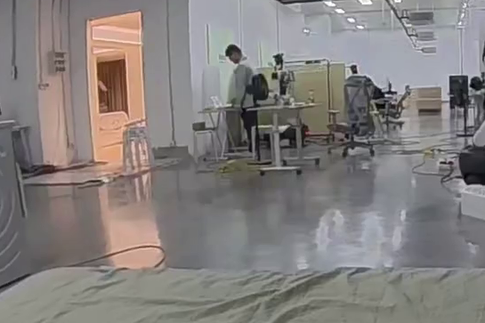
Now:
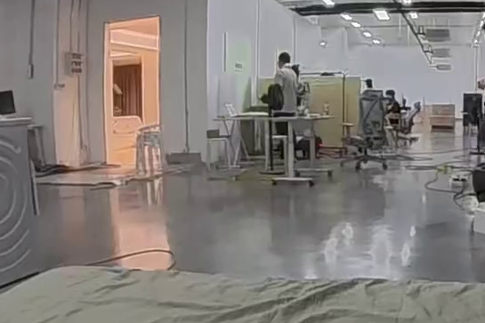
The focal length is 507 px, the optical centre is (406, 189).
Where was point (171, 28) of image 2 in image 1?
[153, 23]
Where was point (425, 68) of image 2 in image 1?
[410, 52]
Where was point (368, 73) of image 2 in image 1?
[353, 59]
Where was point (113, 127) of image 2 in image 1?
[99, 124]
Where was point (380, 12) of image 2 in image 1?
out of view
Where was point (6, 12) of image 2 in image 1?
out of view
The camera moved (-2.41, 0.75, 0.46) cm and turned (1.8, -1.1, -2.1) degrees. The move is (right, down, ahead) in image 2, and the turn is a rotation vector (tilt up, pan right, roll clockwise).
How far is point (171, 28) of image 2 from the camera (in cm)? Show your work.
In image 1: (153, 23)
Lens distortion: too large to triangulate
Depth by eye ≈ 653.2 cm
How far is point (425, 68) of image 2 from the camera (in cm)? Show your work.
In image 1: (410, 52)
Lens distortion: small
Without the rotation = (410, 52) rotated by (-1.8, 1.1, 2.1) degrees = (424, 69)
Disparity in x = 424 - 425 = -1 px, too small to triangulate
Depth by eye ≈ 718.2 cm
